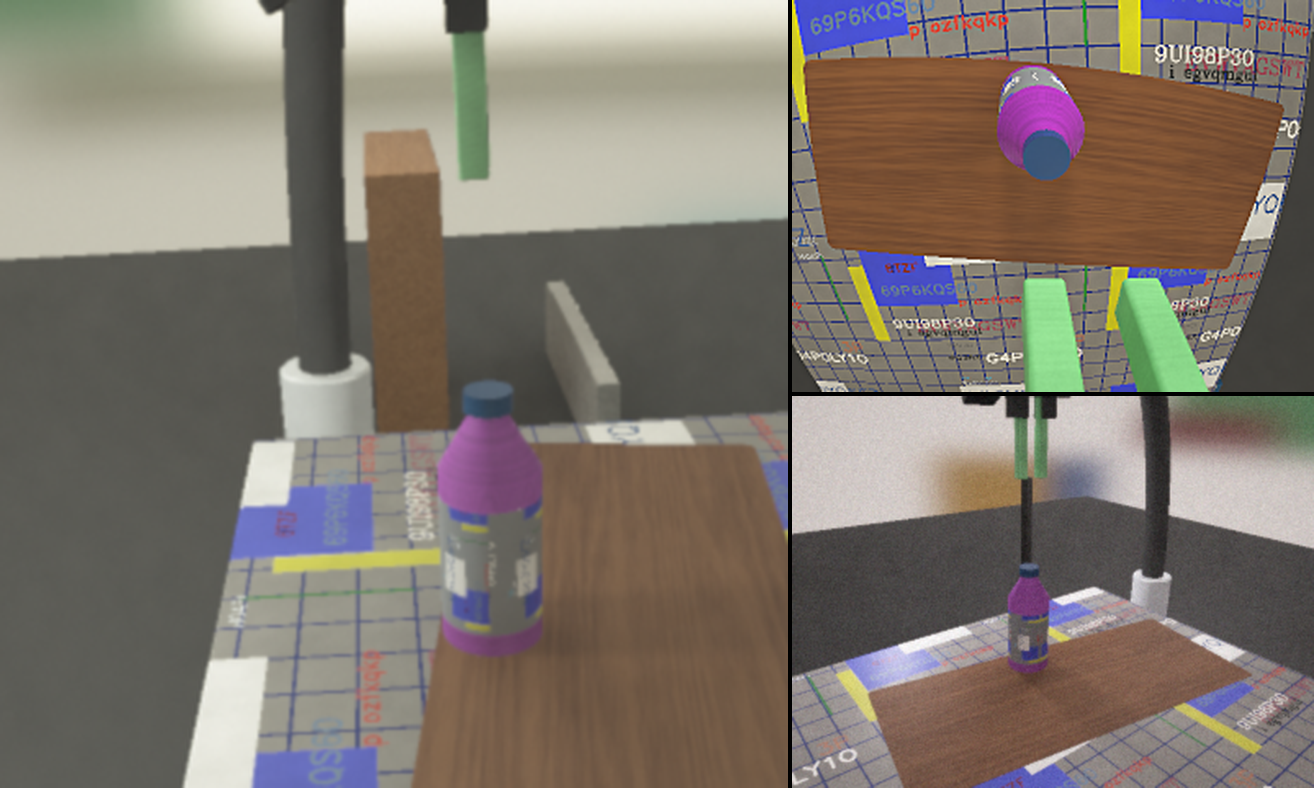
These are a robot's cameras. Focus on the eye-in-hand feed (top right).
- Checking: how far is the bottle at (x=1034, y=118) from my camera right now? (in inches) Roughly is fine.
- 10 inches.
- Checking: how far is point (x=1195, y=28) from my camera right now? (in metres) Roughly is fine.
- 0.37 metres.
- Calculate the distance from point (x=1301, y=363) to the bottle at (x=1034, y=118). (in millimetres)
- 2830 millimetres.
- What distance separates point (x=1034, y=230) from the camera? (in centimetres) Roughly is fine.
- 47 centimetres.
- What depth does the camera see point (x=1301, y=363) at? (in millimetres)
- 2182 millimetres.
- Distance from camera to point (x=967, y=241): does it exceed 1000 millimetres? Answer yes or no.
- No.
